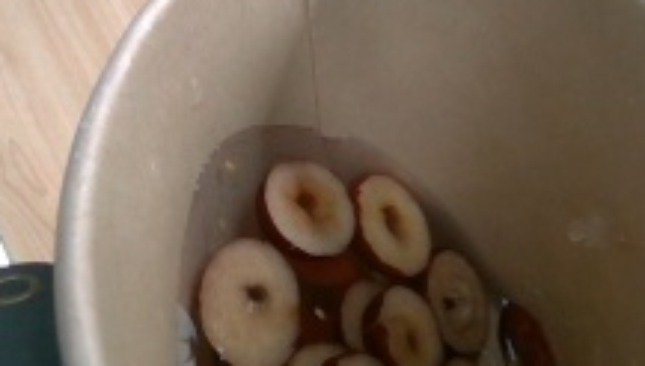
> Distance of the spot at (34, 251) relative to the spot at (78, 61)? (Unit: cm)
13.1 cm
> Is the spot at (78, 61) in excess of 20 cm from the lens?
yes
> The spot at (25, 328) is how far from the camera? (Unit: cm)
6.5 cm
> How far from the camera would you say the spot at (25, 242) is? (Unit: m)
0.343 m
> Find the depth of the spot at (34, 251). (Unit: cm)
34.4 cm
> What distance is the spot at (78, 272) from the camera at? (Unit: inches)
2.3 in
